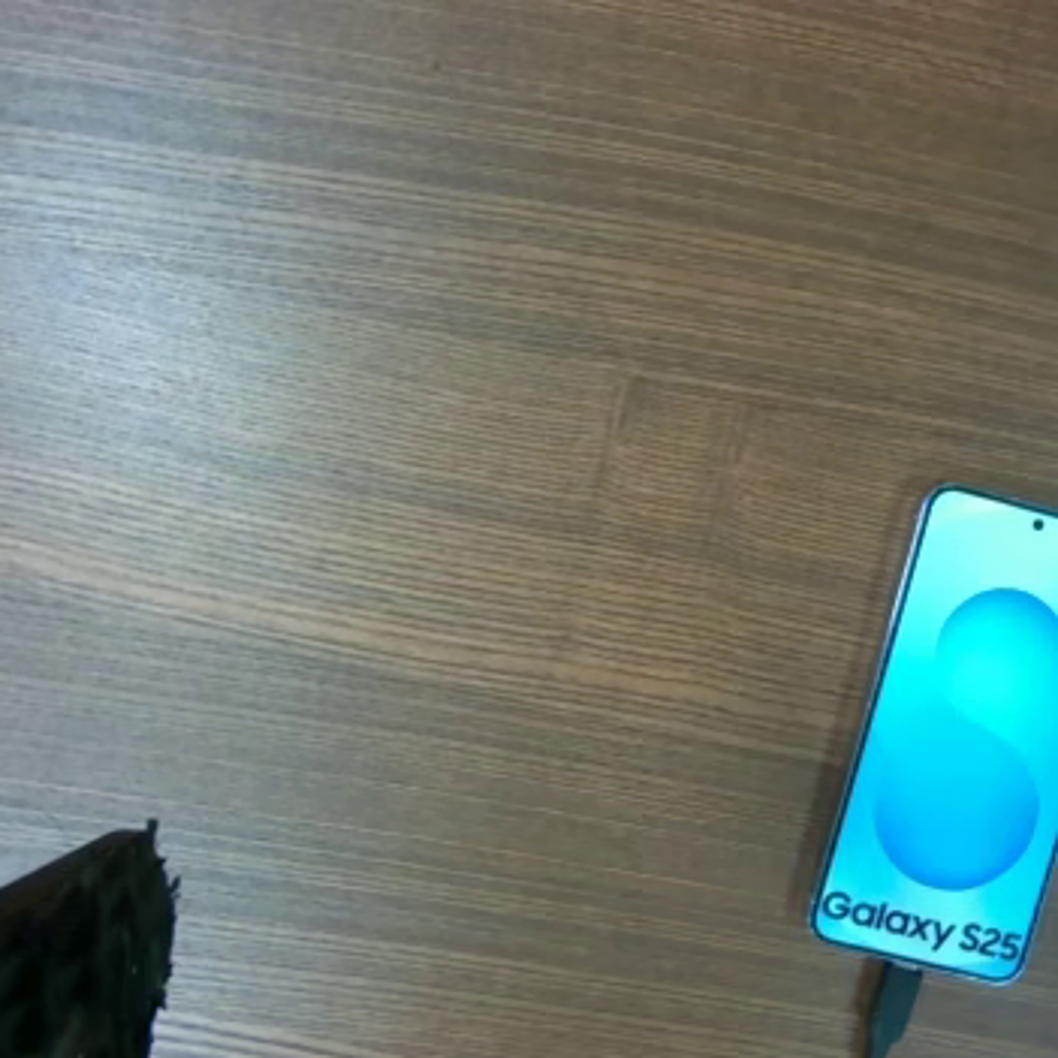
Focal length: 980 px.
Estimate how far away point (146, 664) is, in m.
0.29
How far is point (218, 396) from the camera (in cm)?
29.0
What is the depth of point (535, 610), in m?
0.30
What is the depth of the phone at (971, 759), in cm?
30.2
